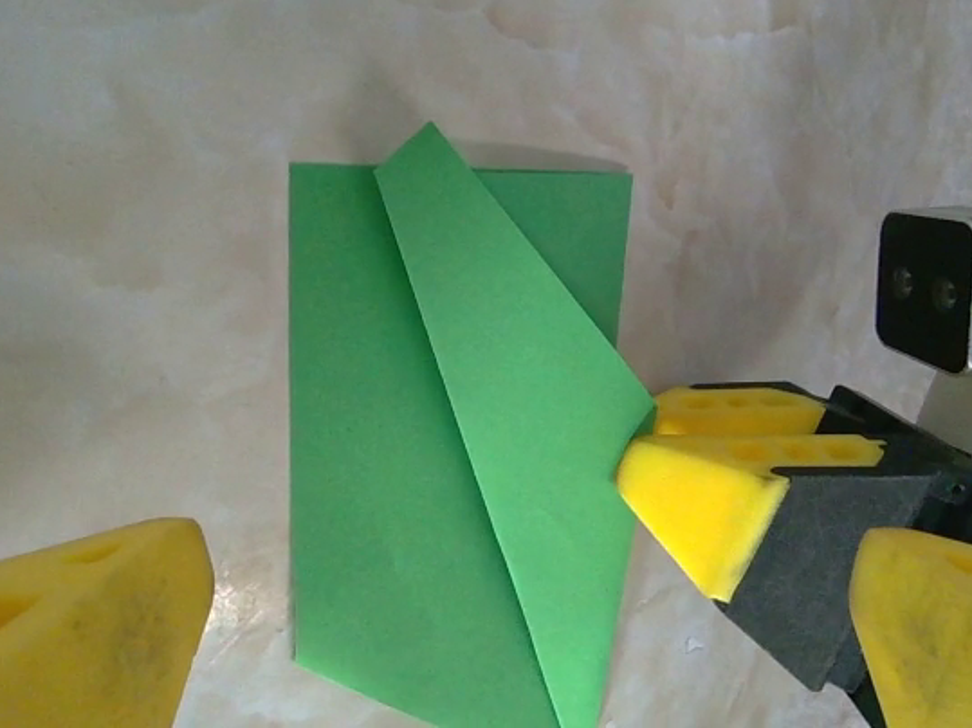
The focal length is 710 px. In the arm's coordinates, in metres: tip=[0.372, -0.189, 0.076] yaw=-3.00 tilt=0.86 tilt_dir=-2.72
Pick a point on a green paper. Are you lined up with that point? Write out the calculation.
Green paper: at (547, 402)
Spot straight below the gripper: (293, 430)
Offset right in the image ≈ 0.058 m
Offset up in the image ≈ -0.008 m (measured in the arm's xy plane; from this camera angle, the point appears above the landing spot)
Image right, in the arm's axes = (cos(yaw), sin(yaw)) = (cos(-3.00), sin(-3.00)) = (-0.990, -0.141)
Image up, in the arm's axes = (-sin(yaw), cos(yaw)) = (0.141, -0.990)
Move = offset right · image right + offset up · image up = 0.058 · (-0.990, -0.141) + (-0.008) · (0.141, -0.990) = (-0.059, 0.000) m
Target = tip + move = (0.372, -0.189) + (-0.059, 0.000) = (0.313, -0.189) m
Length of the move = √((-0.059)² + 0.000²) = 0.059 m
Lined up (within 0.02 m)? 0.059 ≥ 0.02, so no
